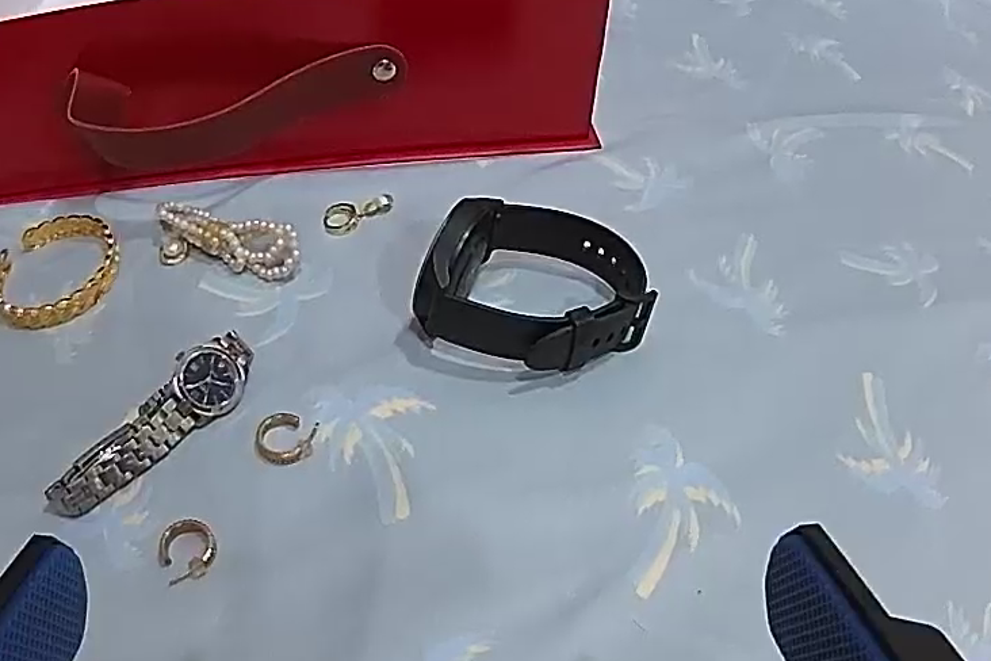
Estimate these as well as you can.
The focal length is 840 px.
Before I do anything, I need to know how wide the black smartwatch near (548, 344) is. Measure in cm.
I'd say 8.1cm.
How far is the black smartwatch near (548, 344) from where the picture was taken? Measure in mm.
About 275mm from the camera.
